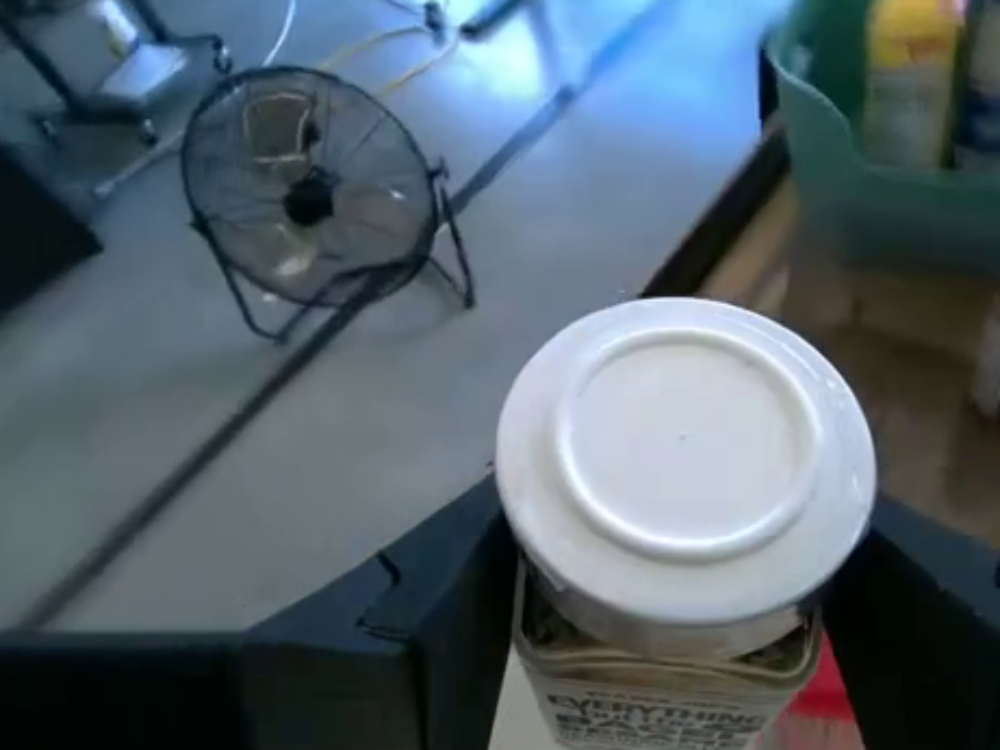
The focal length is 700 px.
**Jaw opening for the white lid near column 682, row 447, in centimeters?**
4.3

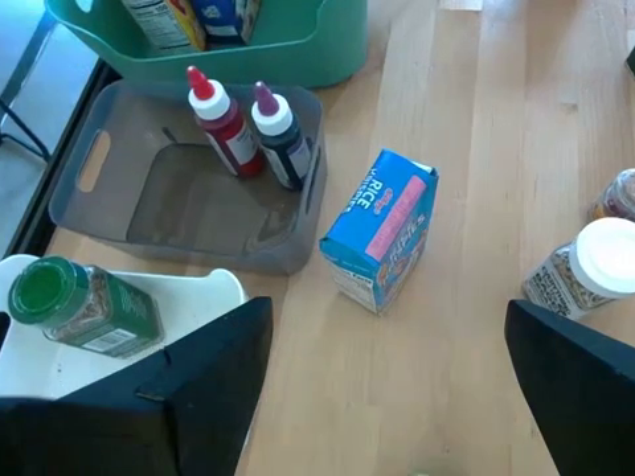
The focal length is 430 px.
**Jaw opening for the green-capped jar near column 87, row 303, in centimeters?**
5.8

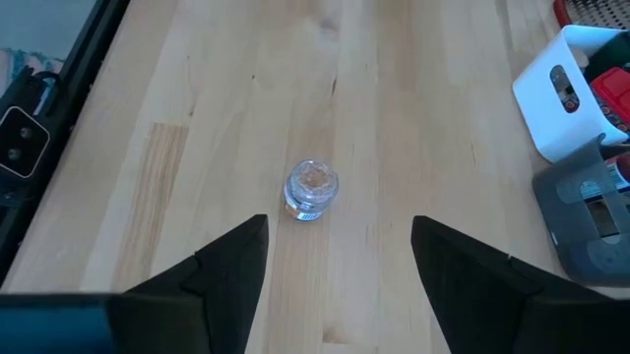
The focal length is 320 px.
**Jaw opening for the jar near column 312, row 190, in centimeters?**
3.8

